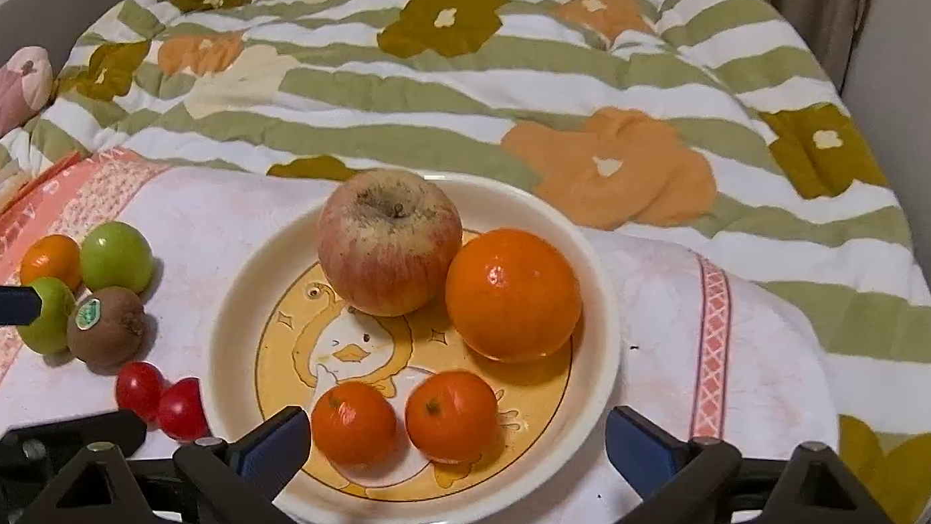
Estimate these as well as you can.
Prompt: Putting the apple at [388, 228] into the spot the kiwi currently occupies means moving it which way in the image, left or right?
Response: Left.

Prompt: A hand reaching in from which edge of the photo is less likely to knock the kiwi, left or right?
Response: Right.

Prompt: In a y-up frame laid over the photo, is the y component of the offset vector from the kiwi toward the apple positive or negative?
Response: Positive.

